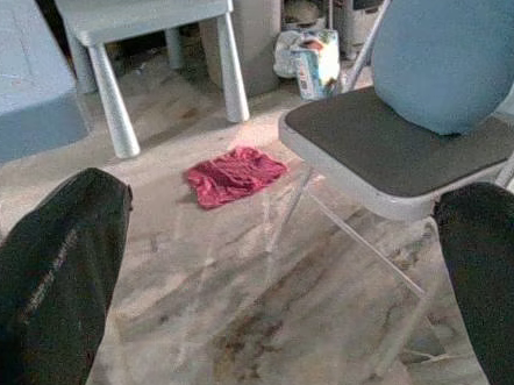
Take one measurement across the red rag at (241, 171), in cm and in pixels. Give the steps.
Real span ~ 27.4 cm
Edge pixels: (193, 192), (273, 159)
Apparent span = sqrt((273 - 193)**2 + (192 - 159)**2) = 87 px
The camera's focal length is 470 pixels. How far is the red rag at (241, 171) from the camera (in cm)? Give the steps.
Depth = focal length * real span / apparent span = 470 * 27.4 / 87 = 148.0 cm
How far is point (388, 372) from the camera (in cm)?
89.9
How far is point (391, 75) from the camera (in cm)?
87.3
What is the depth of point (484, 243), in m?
0.084
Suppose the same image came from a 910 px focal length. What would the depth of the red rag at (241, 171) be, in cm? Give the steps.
Depth = focal length * real span / apparent span = 910 * 27.4 / 87 = 286.6 cm
